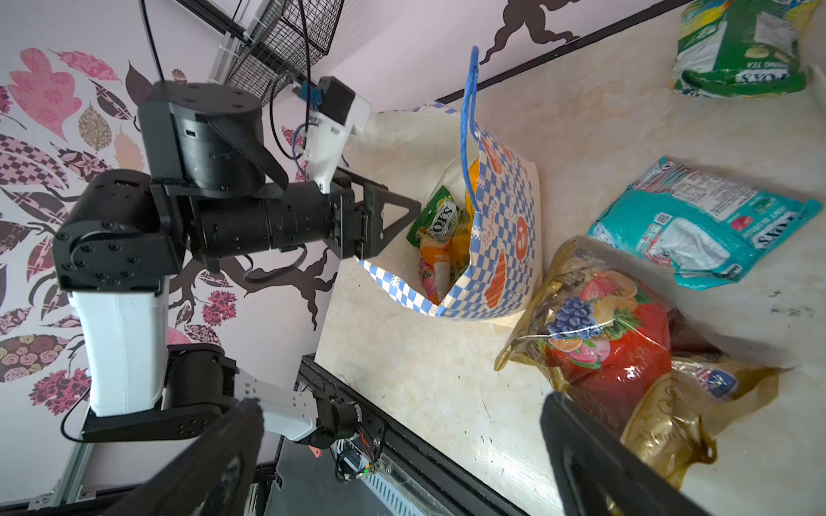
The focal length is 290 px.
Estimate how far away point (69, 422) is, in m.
0.563
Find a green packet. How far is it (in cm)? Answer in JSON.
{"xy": [437, 222], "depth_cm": 59.2}
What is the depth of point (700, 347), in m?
0.302
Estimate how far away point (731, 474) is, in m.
0.285
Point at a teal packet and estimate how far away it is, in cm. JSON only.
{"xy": [686, 219], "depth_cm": 32.7}
